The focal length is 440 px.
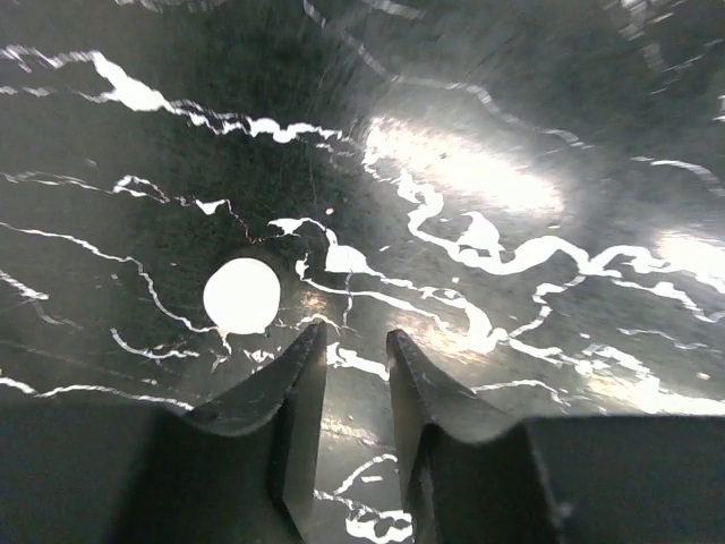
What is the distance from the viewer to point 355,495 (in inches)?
9.53

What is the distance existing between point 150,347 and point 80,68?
0.120 metres

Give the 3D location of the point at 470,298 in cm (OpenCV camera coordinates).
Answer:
(5.0, 1.1, 20.9)

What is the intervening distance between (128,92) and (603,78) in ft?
0.631

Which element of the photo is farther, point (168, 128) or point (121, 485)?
point (168, 128)

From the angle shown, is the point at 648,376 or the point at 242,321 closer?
the point at 242,321

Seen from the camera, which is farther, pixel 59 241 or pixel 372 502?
pixel 372 502

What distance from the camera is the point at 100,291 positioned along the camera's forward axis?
0.644 ft

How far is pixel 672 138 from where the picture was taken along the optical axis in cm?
19.1

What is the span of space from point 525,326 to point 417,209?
0.081 metres

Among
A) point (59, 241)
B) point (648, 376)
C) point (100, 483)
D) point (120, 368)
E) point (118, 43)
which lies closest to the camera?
point (100, 483)

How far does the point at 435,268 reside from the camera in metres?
0.203

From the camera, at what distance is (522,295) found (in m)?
0.210

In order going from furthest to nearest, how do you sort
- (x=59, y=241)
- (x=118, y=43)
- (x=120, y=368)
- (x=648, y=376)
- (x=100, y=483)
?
(x=648, y=376)
(x=120, y=368)
(x=59, y=241)
(x=118, y=43)
(x=100, y=483)

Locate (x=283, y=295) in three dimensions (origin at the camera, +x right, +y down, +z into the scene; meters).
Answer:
(-0.037, 0.009, 0.203)

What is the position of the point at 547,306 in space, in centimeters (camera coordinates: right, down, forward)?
(8.9, 1.5, 21.3)

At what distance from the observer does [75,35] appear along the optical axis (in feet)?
0.540

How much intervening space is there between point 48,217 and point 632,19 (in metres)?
0.254

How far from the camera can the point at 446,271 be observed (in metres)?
0.204

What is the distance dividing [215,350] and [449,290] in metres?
0.114

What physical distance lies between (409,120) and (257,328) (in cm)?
10.9

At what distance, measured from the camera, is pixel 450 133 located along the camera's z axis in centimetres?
18.4

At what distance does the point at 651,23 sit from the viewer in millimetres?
176
